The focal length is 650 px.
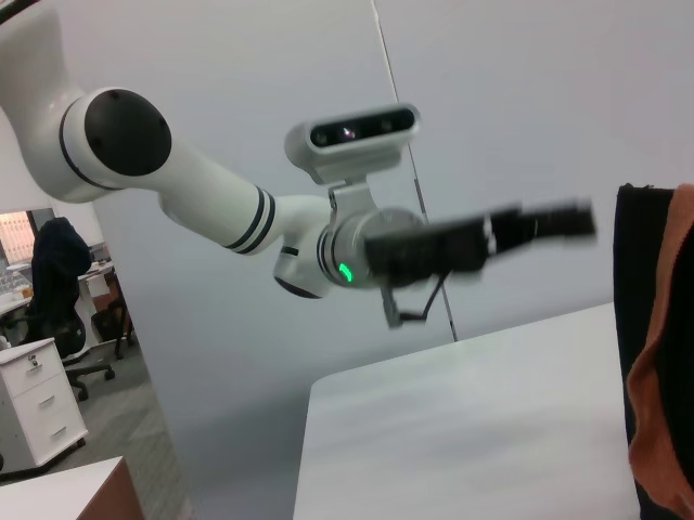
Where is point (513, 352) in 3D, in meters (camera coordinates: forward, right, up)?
(0.736, 0.178, -0.102)

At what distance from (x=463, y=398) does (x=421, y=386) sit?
7.1 cm

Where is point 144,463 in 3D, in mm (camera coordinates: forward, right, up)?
(2097, -663, -639)

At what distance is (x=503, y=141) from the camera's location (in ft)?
2.672

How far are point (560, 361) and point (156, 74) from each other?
54.9cm

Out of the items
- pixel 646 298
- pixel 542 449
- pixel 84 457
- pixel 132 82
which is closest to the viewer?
pixel 646 298

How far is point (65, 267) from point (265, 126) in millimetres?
2409

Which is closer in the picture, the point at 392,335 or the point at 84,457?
the point at 392,335

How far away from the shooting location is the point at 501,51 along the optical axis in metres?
0.795

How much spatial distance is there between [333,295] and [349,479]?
0.318m

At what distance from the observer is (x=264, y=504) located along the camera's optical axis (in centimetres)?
86.4

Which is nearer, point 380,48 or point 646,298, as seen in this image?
point 646,298

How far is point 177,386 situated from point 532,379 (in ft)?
1.432

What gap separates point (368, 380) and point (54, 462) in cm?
203.9

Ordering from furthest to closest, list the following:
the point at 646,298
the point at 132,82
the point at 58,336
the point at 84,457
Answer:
the point at 58,336
the point at 84,457
the point at 132,82
the point at 646,298

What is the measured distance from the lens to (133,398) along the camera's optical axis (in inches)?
112.17

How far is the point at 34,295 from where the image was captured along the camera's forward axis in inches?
113.65

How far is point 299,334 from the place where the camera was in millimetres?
830

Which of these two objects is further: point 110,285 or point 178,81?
point 110,285

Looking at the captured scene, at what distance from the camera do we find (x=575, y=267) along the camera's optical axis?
852 millimetres

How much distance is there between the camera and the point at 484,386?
2.168 ft

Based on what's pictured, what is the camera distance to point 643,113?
0.826m

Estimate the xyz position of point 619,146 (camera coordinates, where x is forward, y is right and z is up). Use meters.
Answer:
(0.830, 0.333, 0.144)
